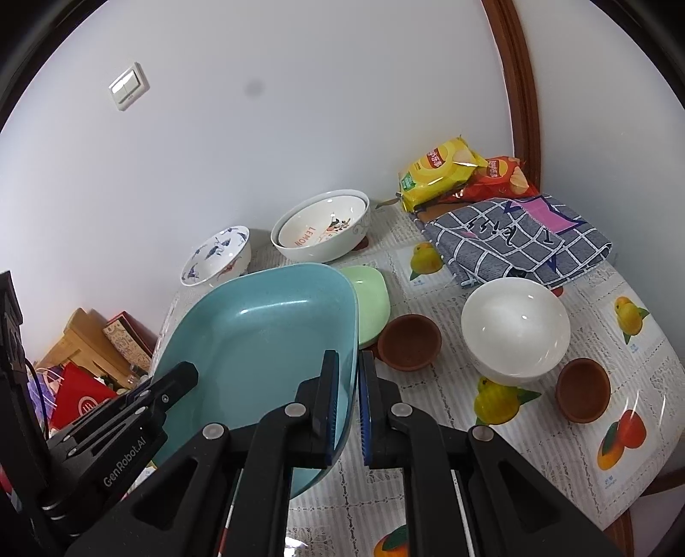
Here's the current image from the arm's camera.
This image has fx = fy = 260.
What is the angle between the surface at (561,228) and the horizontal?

8°

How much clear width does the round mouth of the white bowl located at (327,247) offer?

187mm

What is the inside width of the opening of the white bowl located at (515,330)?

112mm

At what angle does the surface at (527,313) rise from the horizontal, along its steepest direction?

63°

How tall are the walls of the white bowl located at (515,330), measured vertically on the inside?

51mm

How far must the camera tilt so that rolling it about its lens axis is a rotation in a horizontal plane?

50°

